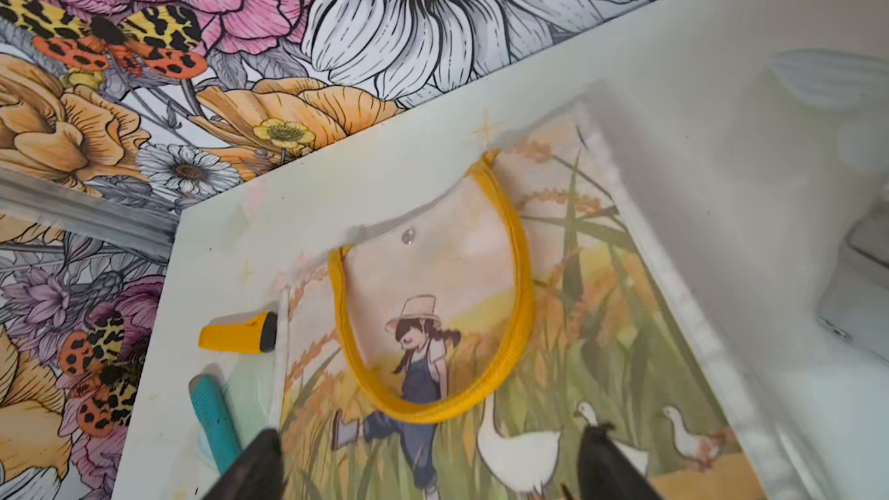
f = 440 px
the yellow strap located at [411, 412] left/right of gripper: Left.
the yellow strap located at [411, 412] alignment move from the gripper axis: Left 0.012 meters; down 0.141 meters.
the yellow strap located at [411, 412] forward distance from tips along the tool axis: 0.120 meters.
